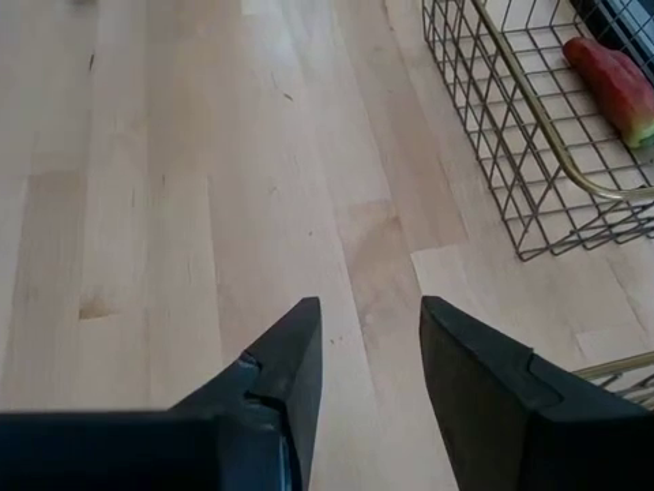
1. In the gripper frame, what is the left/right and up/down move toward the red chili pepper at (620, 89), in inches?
9.0 to the right / 1.9 up
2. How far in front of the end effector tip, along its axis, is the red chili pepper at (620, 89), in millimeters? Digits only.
282
